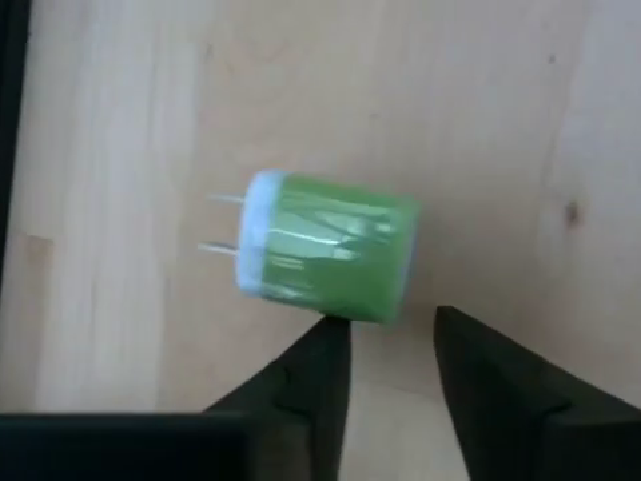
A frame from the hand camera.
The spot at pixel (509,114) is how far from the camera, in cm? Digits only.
9.7

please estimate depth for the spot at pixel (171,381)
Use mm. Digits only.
129

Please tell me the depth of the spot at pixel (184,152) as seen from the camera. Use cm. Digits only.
12.3

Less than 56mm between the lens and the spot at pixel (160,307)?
no

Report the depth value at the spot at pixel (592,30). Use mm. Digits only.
91

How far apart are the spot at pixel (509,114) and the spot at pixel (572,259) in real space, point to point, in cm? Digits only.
3.6

